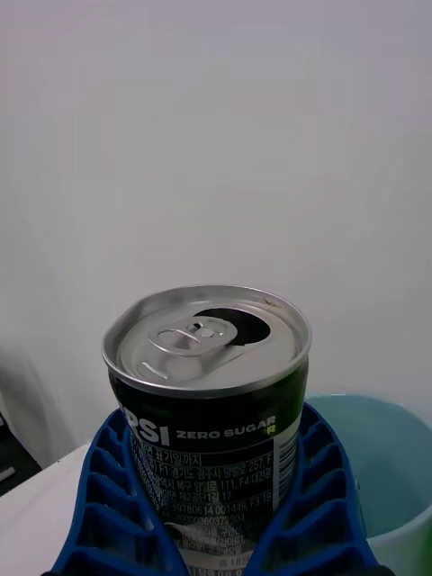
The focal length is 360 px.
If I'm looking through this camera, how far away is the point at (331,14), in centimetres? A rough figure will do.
25
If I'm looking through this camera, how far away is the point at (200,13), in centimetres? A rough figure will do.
33
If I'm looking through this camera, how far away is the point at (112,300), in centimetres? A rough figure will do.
66
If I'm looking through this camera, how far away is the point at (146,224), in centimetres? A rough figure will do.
50
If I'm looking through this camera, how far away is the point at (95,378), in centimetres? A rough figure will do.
88
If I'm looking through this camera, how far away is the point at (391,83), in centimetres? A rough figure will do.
24
